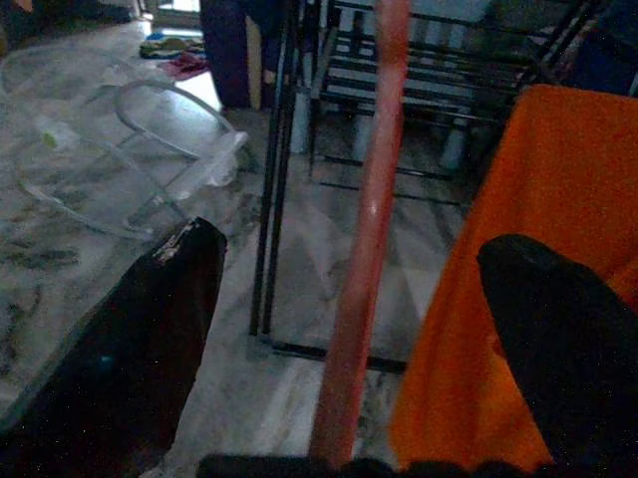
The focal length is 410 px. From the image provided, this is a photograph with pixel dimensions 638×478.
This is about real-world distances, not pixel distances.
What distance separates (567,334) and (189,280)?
0.229ft

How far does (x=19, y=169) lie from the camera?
1.144 metres

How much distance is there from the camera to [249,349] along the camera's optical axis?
86.6 centimetres

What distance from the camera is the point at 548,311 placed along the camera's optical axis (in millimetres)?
75

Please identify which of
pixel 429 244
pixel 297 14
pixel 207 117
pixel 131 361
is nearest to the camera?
pixel 131 361

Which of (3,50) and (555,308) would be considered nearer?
(555,308)

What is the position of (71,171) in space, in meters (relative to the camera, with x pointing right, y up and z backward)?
(-0.742, 0.189, -1.188)

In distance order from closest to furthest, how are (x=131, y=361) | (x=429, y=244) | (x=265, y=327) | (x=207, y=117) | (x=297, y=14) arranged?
1. (x=131, y=361)
2. (x=297, y=14)
3. (x=265, y=327)
4. (x=429, y=244)
5. (x=207, y=117)

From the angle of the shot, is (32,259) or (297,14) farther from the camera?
(32,259)

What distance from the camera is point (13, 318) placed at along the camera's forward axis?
0.847 meters

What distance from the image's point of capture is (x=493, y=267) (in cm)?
9.8

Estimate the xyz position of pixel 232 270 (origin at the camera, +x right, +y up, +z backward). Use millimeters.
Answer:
(-220, -88, -1007)

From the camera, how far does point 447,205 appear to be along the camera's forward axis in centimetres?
130.9

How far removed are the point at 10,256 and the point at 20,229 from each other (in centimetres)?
9.1

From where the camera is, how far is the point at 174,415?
76mm

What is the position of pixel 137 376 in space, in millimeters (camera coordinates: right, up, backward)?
(-28, -22, -61)

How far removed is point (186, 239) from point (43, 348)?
929 millimetres

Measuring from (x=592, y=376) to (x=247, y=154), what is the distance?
127.5cm

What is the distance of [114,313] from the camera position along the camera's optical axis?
0.063 meters

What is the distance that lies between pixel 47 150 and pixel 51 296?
582mm

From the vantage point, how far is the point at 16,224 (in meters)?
1.017

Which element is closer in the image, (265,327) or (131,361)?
(131,361)

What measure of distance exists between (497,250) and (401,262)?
40.32 inches
